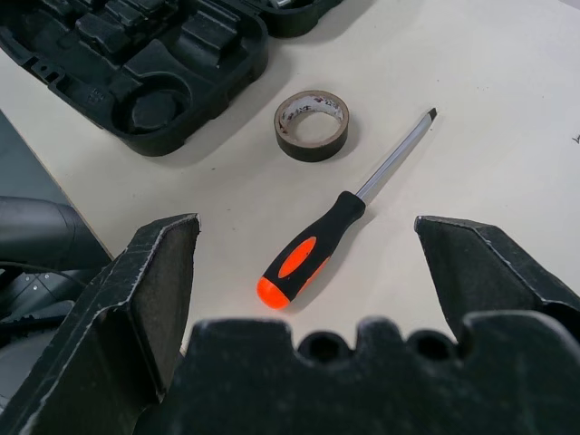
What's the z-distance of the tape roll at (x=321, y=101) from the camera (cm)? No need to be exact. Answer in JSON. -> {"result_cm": 26}
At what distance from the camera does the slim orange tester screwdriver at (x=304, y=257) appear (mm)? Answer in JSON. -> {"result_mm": 201}
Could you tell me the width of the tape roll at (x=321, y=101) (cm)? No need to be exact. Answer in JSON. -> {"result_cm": 5}
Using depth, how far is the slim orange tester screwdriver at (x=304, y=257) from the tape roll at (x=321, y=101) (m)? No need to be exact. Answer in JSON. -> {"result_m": 0.12}
